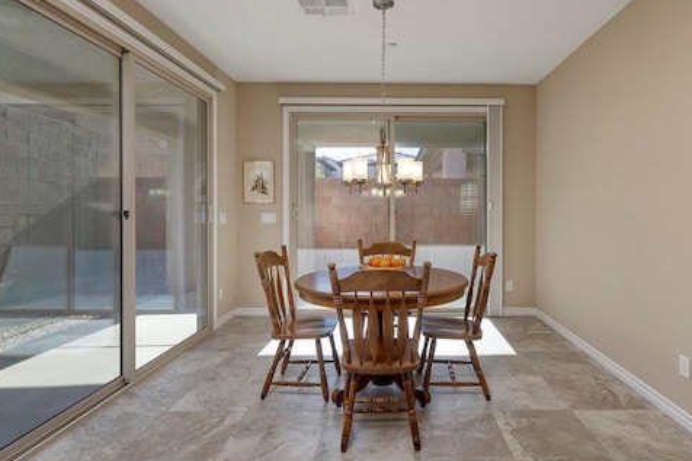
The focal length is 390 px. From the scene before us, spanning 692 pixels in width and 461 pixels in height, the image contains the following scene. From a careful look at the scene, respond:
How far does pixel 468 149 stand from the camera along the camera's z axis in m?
4.43

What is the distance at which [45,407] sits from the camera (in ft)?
7.62

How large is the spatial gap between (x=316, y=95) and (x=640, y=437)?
13.5 feet

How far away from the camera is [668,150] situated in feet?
6.77

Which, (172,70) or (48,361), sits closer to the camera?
(48,361)

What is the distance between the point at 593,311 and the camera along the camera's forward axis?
9.66 feet

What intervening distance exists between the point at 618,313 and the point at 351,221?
9.33 ft

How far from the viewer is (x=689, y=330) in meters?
1.91

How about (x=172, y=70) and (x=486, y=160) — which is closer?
(x=172, y=70)

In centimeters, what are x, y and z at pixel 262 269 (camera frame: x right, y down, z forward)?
(-48, 24, 242)

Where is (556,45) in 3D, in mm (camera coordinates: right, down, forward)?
(1831, -1603, 3144)

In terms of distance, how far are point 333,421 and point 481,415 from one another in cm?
87

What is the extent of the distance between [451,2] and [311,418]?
2816 millimetres

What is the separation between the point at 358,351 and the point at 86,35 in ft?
8.06

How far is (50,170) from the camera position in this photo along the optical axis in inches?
90.4

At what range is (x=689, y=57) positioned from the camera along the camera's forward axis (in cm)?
188

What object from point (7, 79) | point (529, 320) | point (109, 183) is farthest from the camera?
point (529, 320)

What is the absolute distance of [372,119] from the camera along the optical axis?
4.46 m

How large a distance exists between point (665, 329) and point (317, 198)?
3510 mm

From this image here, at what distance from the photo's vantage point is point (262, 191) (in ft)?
14.9

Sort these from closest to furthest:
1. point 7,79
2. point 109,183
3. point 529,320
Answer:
point 7,79 → point 109,183 → point 529,320

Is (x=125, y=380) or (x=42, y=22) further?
(x=125, y=380)

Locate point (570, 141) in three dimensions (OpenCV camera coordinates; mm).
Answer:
(2090, -822, 3349)
